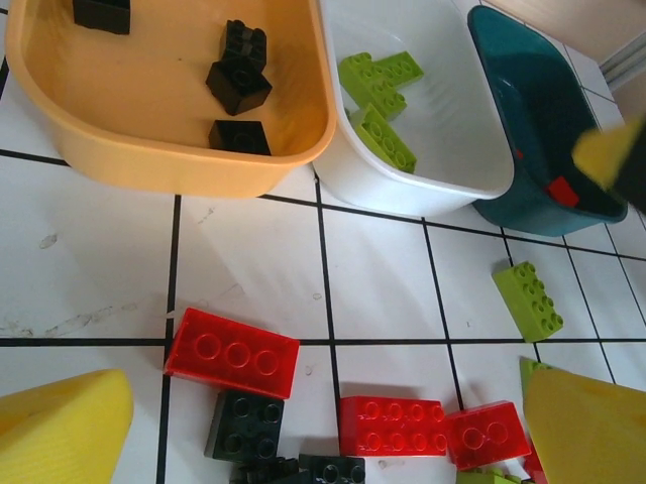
A mislabeled point sits on the green brick at (530, 307) although it was supposed to mark the small square black plastic brick at (108, 15). Is the mistake an offset to the right or left?
right
With the origin at the green brick at (530, 307) and x increasing to the left in the image, is the long red plastic brick at (220, 352)'s x coordinate negative or positive?
positive
Which way would a fan aimed from the long red plastic brick at (220, 352) at the small square black plastic brick at (108, 15) push the air, right or left as seen by the camera?
left
As a diptych made by cutting this image in two, which panel omits the part of the orange container at (131, 108), left or right?
right
